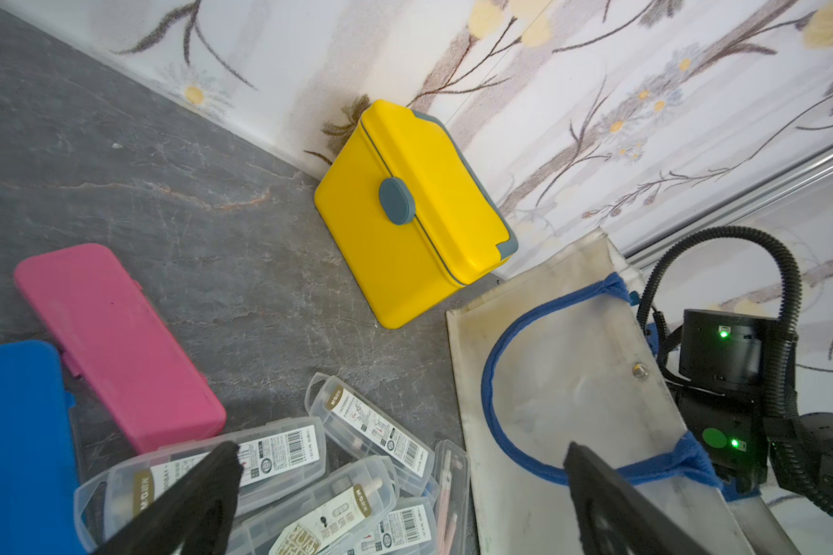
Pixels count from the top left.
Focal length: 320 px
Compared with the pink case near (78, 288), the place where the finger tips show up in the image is lower.
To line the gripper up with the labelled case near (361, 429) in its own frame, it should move 3.6 cm to the left and 15.4 cm down.
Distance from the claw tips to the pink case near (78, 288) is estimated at 24.6 cm.
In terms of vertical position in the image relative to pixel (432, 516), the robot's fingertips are further up.
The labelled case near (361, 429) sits 20.7 cm from the gripper's fingertips.
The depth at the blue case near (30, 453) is 16.9 cm.
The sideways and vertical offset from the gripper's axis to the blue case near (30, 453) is 19.6 cm to the left and 6.7 cm down.
